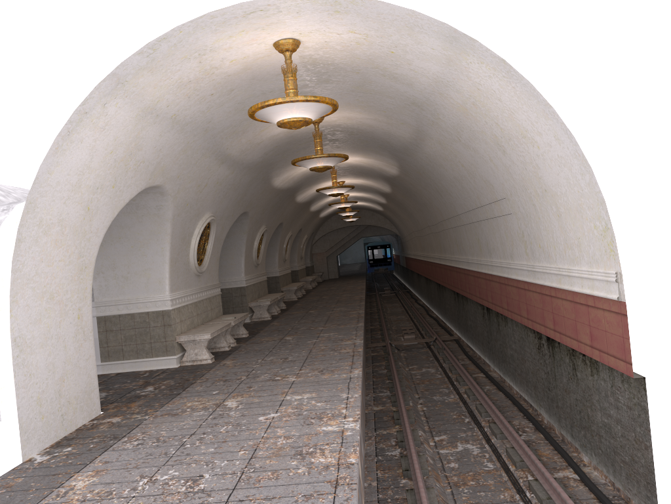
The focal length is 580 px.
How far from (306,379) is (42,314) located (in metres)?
3.36

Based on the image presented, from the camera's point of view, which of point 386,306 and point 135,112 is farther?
point 386,306

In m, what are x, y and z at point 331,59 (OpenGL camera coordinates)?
(-0.04, 2.33, -7.05)

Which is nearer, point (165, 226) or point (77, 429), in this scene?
point (77, 429)

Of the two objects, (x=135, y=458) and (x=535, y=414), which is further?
(x=535, y=414)

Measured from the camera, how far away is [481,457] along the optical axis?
7424mm

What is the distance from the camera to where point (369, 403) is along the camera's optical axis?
10.1 metres

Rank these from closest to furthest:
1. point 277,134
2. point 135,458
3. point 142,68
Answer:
point 135,458
point 142,68
point 277,134

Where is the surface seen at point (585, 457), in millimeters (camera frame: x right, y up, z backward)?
(2863, -2353, -6655)

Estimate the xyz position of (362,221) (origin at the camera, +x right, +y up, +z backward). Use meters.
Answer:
(1.60, 1.79, -34.10)

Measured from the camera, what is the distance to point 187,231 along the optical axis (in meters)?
10.4

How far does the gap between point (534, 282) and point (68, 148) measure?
19.2 ft

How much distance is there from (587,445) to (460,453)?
1615 mm

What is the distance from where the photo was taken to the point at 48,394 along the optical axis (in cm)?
594

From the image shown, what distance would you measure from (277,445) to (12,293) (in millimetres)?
2859

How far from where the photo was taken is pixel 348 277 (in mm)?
36081

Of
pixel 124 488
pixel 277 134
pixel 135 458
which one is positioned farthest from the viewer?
pixel 277 134

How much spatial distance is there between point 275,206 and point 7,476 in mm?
12694

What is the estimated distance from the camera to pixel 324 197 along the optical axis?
2311 cm

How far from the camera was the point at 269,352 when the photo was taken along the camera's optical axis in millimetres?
10353

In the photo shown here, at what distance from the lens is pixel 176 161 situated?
327 inches

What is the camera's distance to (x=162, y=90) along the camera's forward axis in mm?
6343

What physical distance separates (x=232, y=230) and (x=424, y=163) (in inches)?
231
